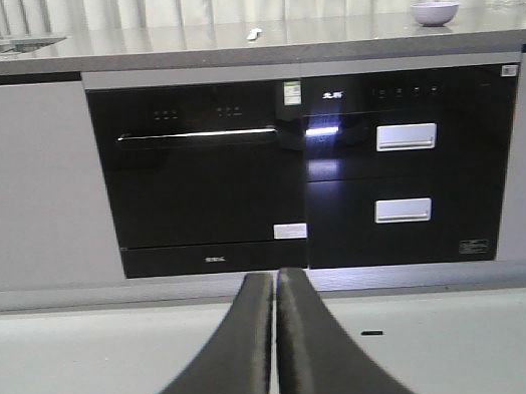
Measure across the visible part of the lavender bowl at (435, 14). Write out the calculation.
Physical size ≈ 11.4 cm
Endpoints: (412, 14), (455, 14)
Size in the image = 455 − 412 = 43 px
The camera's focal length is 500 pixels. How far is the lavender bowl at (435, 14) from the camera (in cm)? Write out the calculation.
Distance = focal length × physical size / size in the image = 500 × 11.4 / 43 = 132.6 cm
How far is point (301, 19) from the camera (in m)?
1.828
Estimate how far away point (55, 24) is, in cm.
187.1
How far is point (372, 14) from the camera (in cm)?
184.0
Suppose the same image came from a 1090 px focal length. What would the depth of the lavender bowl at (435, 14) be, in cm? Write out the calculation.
Distance = focal length × physical size / size in the image = 1090 × 11.4 / 43 = 289.0 cm
